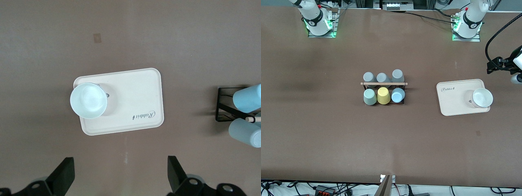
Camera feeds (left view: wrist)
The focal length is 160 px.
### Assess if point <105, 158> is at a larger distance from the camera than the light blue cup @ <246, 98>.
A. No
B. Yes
B

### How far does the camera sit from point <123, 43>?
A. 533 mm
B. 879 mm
A

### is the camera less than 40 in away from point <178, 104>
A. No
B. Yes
B

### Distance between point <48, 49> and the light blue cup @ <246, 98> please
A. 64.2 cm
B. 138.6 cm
A

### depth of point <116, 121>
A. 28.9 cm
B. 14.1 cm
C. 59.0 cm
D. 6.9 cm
C

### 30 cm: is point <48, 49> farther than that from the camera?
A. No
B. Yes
B

